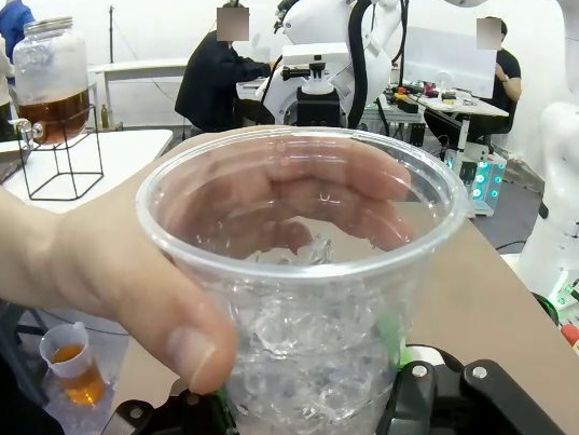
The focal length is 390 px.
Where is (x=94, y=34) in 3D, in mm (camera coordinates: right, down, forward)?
(-2046, -1924, 3406)

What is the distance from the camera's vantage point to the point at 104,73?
2879 mm

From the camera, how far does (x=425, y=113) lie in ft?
8.511

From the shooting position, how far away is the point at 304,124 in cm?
44.4

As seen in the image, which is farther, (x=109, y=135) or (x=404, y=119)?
(x=404, y=119)

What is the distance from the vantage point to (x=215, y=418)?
9.9 cm

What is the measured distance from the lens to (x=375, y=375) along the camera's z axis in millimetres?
98

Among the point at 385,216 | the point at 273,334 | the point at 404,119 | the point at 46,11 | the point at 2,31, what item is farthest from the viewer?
the point at 46,11

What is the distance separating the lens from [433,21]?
11.752 feet

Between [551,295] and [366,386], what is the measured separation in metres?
0.770

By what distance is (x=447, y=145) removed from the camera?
2.559m

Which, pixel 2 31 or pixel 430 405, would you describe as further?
pixel 2 31

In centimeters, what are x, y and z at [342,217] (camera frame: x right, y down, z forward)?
(2.1, 0.0, 15.0)

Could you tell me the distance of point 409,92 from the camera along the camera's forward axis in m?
2.497

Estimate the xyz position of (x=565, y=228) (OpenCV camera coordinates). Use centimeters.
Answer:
(52.8, 1.7, 61.4)

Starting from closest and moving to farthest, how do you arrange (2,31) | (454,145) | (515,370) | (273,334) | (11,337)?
(273,334) → (515,370) → (11,337) → (2,31) → (454,145)

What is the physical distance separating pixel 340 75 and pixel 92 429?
1.368 meters

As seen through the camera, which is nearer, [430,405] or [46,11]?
[430,405]

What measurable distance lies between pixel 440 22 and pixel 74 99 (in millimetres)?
4014

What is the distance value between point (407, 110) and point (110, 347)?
207.0 centimetres

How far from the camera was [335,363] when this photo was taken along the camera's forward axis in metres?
0.091

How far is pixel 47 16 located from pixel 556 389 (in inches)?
185.69

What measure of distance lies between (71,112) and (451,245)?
0.761 meters
